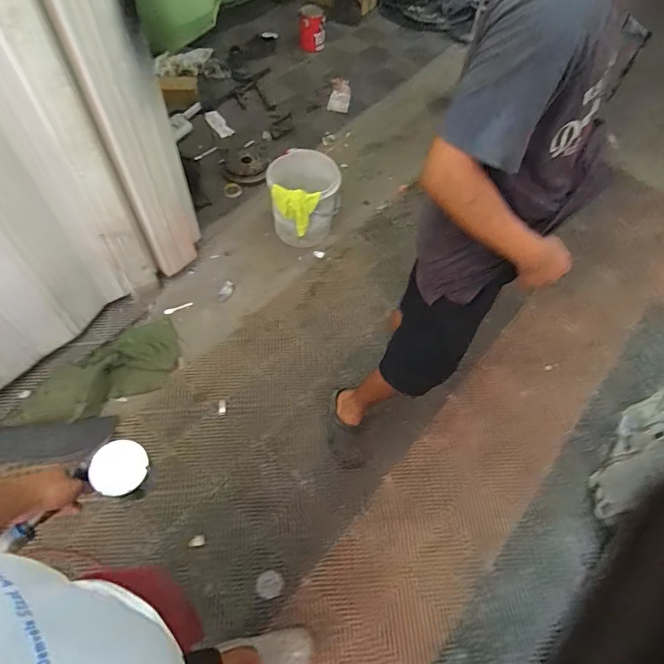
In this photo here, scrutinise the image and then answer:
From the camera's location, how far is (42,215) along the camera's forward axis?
137.2cm

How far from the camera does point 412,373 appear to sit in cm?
125.2

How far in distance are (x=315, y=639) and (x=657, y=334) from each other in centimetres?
174.8

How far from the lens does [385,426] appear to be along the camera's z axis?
1.534 meters

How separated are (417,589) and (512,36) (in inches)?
54.35

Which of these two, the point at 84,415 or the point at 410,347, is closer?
the point at 410,347

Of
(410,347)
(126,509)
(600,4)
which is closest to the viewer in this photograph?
(600,4)

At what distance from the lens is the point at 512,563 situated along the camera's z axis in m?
1.382

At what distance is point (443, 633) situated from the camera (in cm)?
127.8

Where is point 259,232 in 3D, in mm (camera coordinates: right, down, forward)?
(-326, -448, 2004)

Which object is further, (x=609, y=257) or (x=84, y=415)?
(x=609, y=257)

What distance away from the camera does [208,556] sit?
1.336 m

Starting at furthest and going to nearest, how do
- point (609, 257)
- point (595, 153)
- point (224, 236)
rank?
point (609, 257), point (224, 236), point (595, 153)

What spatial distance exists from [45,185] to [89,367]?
0.618 m

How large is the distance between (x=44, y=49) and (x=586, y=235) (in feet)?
7.627

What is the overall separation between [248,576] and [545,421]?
3.792 feet

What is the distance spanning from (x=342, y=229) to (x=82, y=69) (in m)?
1.174

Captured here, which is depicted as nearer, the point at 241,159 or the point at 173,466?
the point at 173,466

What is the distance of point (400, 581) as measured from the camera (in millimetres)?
1346

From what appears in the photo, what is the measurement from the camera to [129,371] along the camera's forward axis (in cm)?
159.5

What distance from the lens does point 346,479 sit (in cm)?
148.0

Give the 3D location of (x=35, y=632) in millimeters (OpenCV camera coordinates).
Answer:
(-180, 182, 271)

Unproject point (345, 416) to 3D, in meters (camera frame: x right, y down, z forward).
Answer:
(0.043, 0.272, 1.440)
